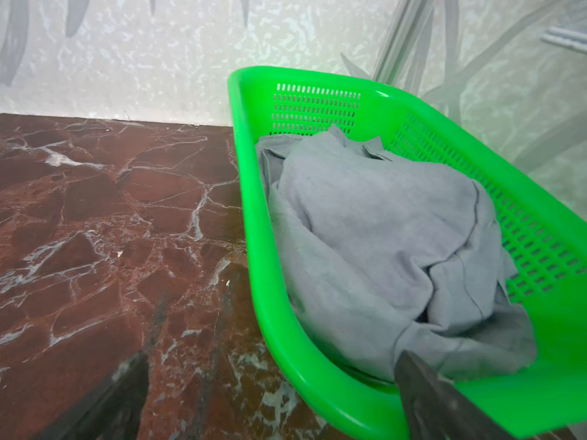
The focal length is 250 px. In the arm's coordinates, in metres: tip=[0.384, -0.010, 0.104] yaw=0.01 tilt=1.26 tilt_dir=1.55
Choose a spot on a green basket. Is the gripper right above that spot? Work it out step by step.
Green basket: pixel (306, 366)
Where the gripper would land: (249, 415)
Gap right in the image ≈ 0.016 m
Gap up in the image ≈ 0.000 m
Image right, in the arm's axes = (cos(yaw), sin(yaw)) = (cos(0.01), sin(0.01)) = (1.000, 0.010)
Image up, in the arm's axes = (-sin(yaw), cos(yaw)) = (-0.010, 1.000)
Move = gap right × image right + gap up × image up = 0.016 × (1.000, 0.010) + 0.000 × (-0.010, 1.000) = (0.016, 0.000) m
Goal = tip + move = (0.384, -0.010) + (0.016, 0.000) = (0.400, -0.010) m
Distance to move = √(0.016² + 0.000²) = 0.016 m
Lined up (within 0.02 m)? 0.016 < 0.02, so yes
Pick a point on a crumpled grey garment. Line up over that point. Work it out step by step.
Crumpled grey garment: pixel (382, 235)
Where the gripper would land: (249, 415)
Gap right in the image ≈ 0.116 m
Gap up in the image ≈ 0.124 m
Image right, in the arm's axes = (cos(yaw), sin(yaw)) = (cos(0.01), sin(0.01)) = (1.000, 0.010)
Image up, in the arm's axes = (-sin(yaw), cos(yaw)) = (-0.010, 1.000)
Move = gap right × image right + gap up × image up = 0.116 × (1.000, 0.010) + 0.124 × (-0.010, 1.000) = (0.115, 0.125) m
Goal = tip + move = (0.384, -0.010) + (0.115, 0.125) = (0.499, 0.115) m
Distance to move = √(0.115² + 0.125²) = 0.170 m
Lined up before moving (within 0.02 m)? 0.170 ≥ 0.02, so no
